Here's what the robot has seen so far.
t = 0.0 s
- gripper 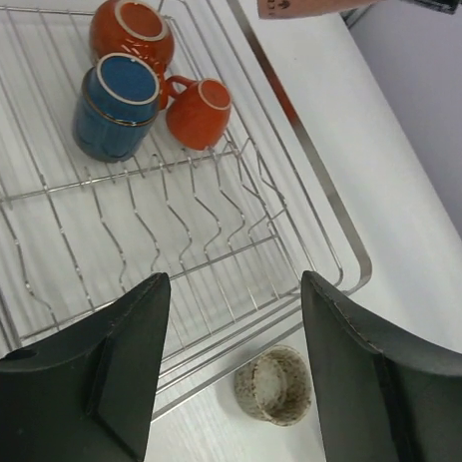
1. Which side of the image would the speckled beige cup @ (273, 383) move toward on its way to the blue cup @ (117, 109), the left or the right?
Left.
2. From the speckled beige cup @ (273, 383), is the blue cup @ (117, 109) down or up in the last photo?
Up.
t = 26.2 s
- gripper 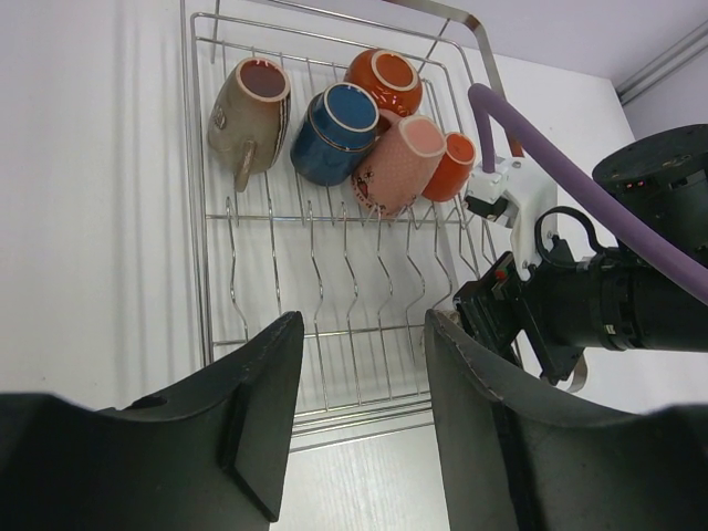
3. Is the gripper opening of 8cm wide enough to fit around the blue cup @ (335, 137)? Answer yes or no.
Yes.
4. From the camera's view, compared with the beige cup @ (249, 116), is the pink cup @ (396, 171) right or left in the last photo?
Right.
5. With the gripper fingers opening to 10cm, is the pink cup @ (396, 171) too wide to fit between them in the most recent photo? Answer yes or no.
No.
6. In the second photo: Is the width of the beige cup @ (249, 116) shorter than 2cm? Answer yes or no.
No.
